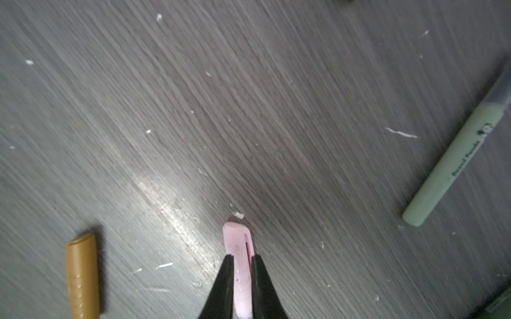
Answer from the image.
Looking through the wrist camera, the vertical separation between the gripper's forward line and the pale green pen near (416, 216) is 5 millimeters up.
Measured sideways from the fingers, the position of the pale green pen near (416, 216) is 113 millimeters right.
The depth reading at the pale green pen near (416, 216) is 116 millimeters.
